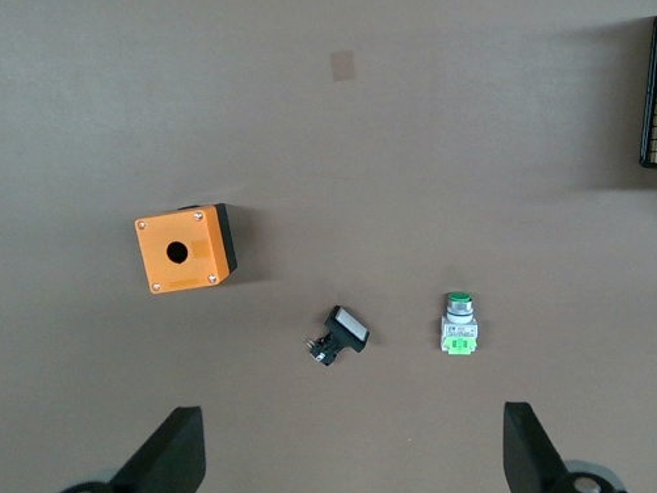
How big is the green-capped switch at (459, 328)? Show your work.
True size ≈ 6.7 cm
Edges: (458, 355), (461, 293)
Size in the image = √((461 - 458)² + (355 - 293)²) = 62 px
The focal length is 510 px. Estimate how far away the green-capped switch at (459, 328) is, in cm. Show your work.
Depth = focal length · true size / size in the image = 510 · 6.7 / 62 = 55.1 cm
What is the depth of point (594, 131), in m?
0.545
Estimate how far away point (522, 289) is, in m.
0.573
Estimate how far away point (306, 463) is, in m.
0.609
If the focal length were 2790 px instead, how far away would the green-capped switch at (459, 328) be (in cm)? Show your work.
Depth = focal length · true size / size in the image = 2790 · 6.7 / 62 = 301.5 cm
